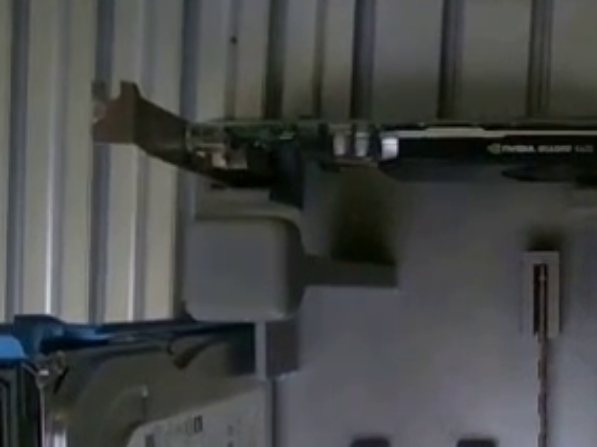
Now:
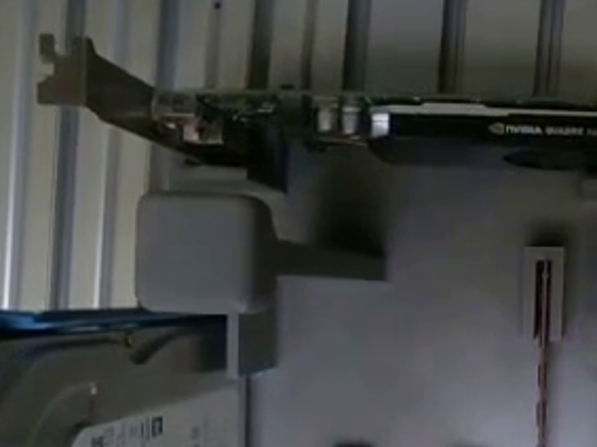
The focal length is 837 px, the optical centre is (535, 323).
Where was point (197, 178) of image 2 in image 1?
[224, 199]
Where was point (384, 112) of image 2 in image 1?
[393, 137]
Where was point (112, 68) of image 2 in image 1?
[154, 108]
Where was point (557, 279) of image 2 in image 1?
[554, 281]
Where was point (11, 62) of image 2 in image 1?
[46, 95]
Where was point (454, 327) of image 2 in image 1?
[460, 328]
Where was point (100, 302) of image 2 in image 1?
[134, 311]
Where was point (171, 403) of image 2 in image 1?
[209, 404]
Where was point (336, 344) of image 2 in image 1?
[353, 347]
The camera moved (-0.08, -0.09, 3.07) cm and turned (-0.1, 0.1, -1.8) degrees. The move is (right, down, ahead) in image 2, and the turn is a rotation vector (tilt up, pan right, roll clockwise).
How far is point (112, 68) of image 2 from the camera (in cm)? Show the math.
Match in image 1: (154, 108)
Lens distortion: small
With the camera's turn undone = (154, 108) rotated by (0.1, -0.1, 1.8) degrees = (159, 94)
Disparity in x = 159 - 112 = 47 px
Pixels from centre = 159 - 535 = -376 px
Depth = (focal length * move right - pixels from centre * move ahead) / disparity = (837 * (-0.08) - (-376) * 3.07) / 47 = (-66.96 - (-1154.32)) / 47 = 1087.36 / 47 = 23.1 cm
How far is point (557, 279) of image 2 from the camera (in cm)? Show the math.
Match in image 1: (554, 281)
Lens distortion: small
With the camera's turn undone = (554, 281) rotated by (0.1, -0.1, 1.8) degrees = (554, 280)
Disparity in x = 554 - 557 = -3 px, too small to triangulate
Estimated depth ~ 31.8 cm
